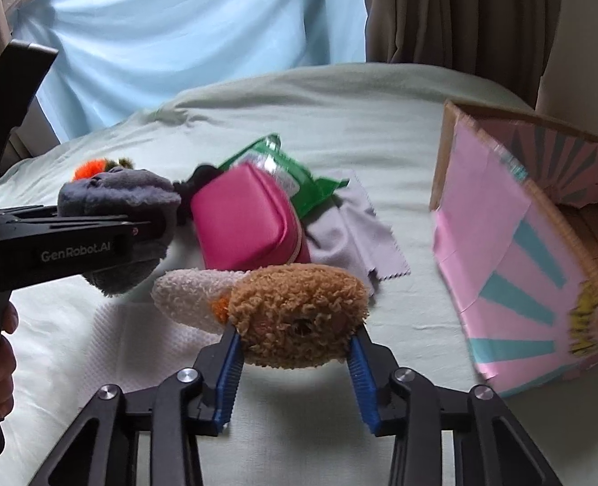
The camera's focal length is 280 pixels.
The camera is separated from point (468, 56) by 51.5 centimeters.
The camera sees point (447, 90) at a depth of 40.9 centimeters.
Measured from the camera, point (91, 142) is 51.3 centimeters away.
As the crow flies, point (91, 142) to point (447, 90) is 80.6 centimeters.
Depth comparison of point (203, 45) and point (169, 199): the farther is point (203, 45).
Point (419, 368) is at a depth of 14.0 centimeters.
